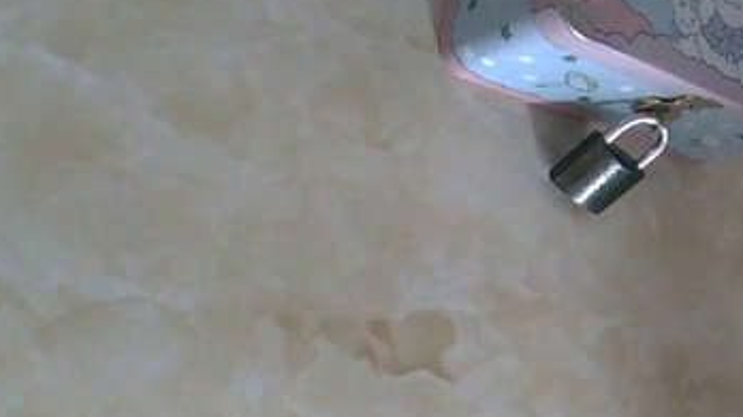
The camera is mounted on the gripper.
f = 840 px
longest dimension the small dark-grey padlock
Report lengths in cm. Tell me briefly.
My estimate is 4.9 centimetres.
